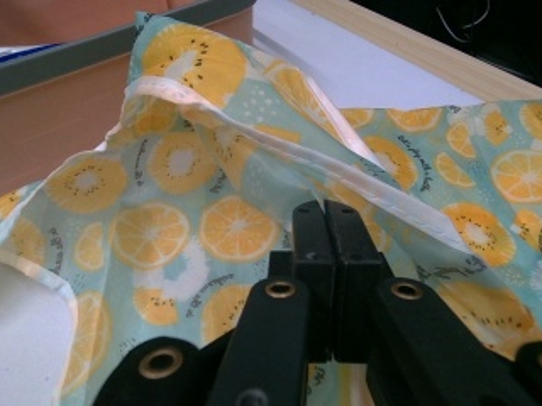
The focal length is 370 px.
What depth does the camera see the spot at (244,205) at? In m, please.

Maybe 0.25 metres.

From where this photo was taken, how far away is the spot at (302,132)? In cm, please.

It's 13 centimetres away.

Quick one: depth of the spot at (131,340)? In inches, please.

Roughly 8 inches from the viewpoint.

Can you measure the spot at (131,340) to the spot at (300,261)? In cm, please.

Estimated: 16 centimetres.

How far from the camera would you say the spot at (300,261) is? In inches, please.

Close to 3 inches.

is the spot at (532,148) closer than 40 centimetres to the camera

Yes

